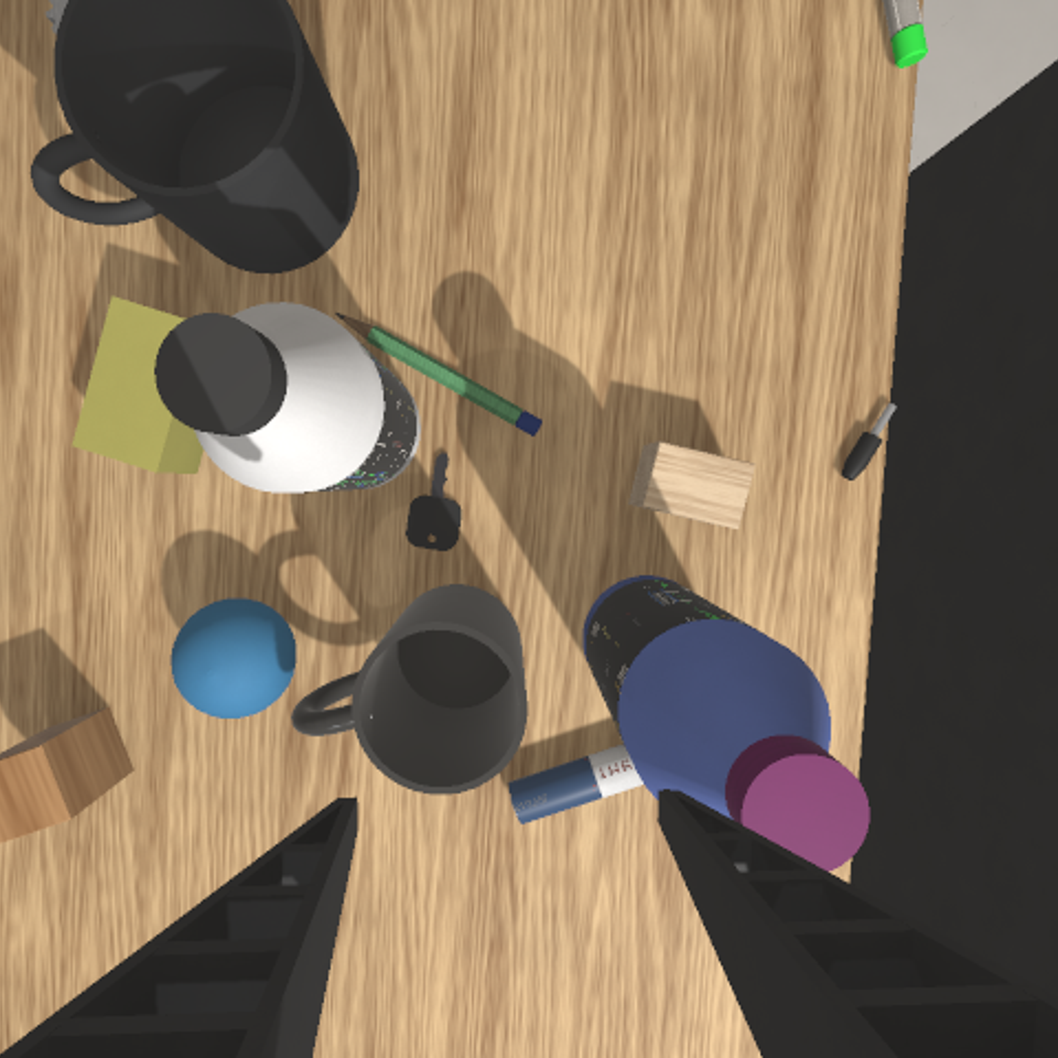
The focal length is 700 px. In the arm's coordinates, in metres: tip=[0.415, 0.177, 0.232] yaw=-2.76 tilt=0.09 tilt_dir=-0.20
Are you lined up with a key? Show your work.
Key: at (435, 514)
Where the gripper would land: (507, 607)
Gap right in the image ≈ -0.036 m
Gap up in the image ≈ 0.048 m
Image right, in the arm's axes = (cos(yaw), sin(yaw)) = (cos(-2.76), sin(-2.76)) = (-0.928, -0.372)
Image up, in the arm's axes = (-sin(yaw), cos(yaw)) = (0.372, -0.928)
Move = gap right * image right + gap up * image up = -0.036 * (-0.928, -0.372) + 0.048 * (0.372, -0.928) = (0.051, -0.031) m
Target = tip + move = (0.415, 0.177) + (0.051, -0.031) = (0.466, 0.146) m
Distance to move = sqrt(0.051^2 + (-0.031)^2) = 0.060 m
Lined up (within 0.02 m)? 0.060 >= 0.02, so no
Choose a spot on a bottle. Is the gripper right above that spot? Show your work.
Bottle: at (724, 717)
Where the gripper would land: (507, 607)
Gap right in the image ≈ 0.060 m
Gap up in the image ≈ -0.003 m
Image right, in the arm's axes = (cos(yaw), sin(yaw)) = (cos(-2.76), sin(-2.76)) = (-0.928, -0.372)
Image up, in the arm's axes = (-sin(yaw), cos(yaw)) = (0.372, -0.928)
Move = gap right * image right + gap up * image up = 0.060 * (-0.928, -0.372) + (-0.003) * (0.372, -0.928) = (-0.057, -0.020) m
Target = tip + move = (0.415, 0.177) + (-0.057, -0.020) = (0.358, 0.157) m
Distance to move = sqrt((-0.057)^2 + (-0.020)^2) = 0.060 m
Lined up (within 0.02 m)? 0.060 >= 0.02, so no
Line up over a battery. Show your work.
Battery: at (574, 783)
Where the gripper would land: (507, 607)
Gap right in the image ≈ 0.032 m
Gap up in the image ≈ -0.083 m
Image right, in the arm's axes = (cos(yaw), sin(yaw)) = (cos(-2.76), sin(-2.76)) = (-0.928, -0.372)
Image up, in the arm's axes = (-sin(yaw), cos(yaw)) = (0.372, -0.928)
Move = gap right * image right + gap up * image up = 0.032 * (-0.928, -0.372) + (-0.083) * (0.372, -0.928) = (-0.061, 0.065) m
Target = tip + move = (0.415, 0.177) + (-0.061, 0.065) = (0.354, 0.242) m
Distance to move = sqrt((-0.061)^2 + 0.065^2) = 0.089 m
Lined up to begin with (within 0.02 m)? 0.089 >= 0.02, so no
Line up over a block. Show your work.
Block: at (693, 483)
Where the gripper would land: (507, 607)
Gap right in the image ≈ 0.083 m
Gap up in the image ≈ 0.062 m
Image right, in the arm's axes = (cos(yaw), sin(yaw)) = (cos(-2.76), sin(-2.76)) = (-0.928, -0.372)
Image up, in the arm's axes = (-sin(yaw), cos(yaw)) = (0.372, -0.928)
Move = gap right * image right + gap up * image up = 0.083 * (-0.928, -0.372) + 0.062 * (0.372, -0.928) = (-0.054, -0.088) m
Target = tip + move = (0.415, 0.177) + (-0.054, -0.088) = (0.361, 0.089) m
Distance to move = sqrt((-0.054)^2 + (-0.088)^2) = 0.103 m
Lined up to begin with (within 0.02 m)? 0.103 >= 0.02, so no
